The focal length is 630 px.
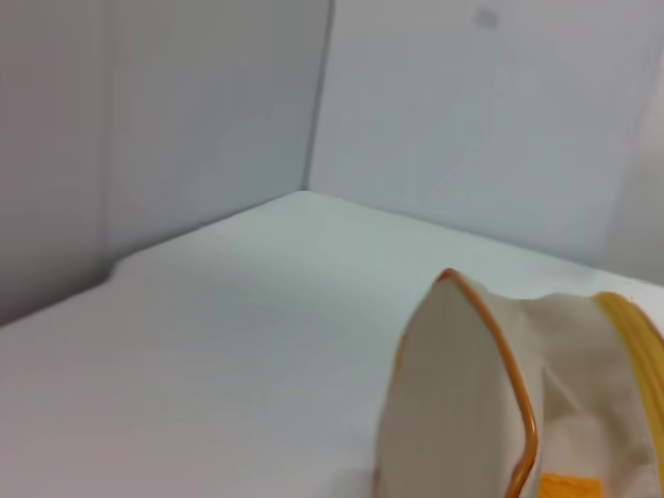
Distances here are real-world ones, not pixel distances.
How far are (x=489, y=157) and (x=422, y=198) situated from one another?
10.0 centimetres

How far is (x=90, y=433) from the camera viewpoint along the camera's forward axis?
1.108 ft

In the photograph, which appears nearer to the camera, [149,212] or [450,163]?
[149,212]

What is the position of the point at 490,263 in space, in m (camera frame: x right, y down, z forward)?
(0.187, 0.012, 0.717)

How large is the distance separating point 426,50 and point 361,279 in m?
0.35

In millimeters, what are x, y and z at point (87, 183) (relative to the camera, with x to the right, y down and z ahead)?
(-187, -54, 502)

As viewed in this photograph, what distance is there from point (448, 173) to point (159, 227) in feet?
1.28

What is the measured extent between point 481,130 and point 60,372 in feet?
1.92

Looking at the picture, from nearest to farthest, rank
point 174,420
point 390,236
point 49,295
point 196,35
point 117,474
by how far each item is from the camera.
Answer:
1. point 117,474
2. point 174,420
3. point 49,295
4. point 196,35
5. point 390,236

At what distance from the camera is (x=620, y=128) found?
2.421ft

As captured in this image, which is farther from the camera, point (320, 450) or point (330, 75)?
point (330, 75)

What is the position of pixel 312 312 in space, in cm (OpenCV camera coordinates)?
(-1.0, 5.0, 51.9)

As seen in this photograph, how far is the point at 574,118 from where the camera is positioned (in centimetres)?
75.2

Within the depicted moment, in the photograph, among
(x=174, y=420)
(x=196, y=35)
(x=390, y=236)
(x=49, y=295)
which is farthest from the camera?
(x=390, y=236)

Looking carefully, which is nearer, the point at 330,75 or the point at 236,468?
the point at 236,468

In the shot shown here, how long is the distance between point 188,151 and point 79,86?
159 millimetres

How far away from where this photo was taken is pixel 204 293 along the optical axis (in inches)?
20.45

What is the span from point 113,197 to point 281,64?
0.30 meters

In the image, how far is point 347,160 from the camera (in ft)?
2.83

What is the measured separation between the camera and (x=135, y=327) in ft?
1.48

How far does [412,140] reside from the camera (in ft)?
2.70

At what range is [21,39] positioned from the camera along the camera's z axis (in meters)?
0.41

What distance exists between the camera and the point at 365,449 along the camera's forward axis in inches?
14.33
